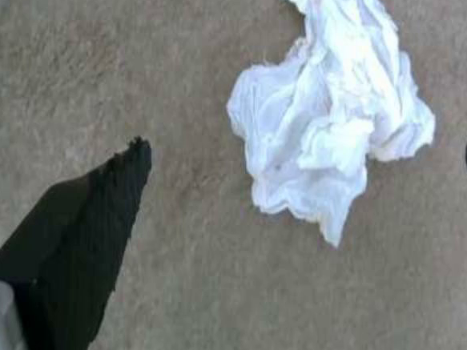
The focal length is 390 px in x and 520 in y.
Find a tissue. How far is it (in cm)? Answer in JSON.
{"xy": [332, 107], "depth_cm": 19.4}
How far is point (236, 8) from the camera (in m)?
0.219
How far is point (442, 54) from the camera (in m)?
0.215
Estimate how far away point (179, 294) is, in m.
0.220
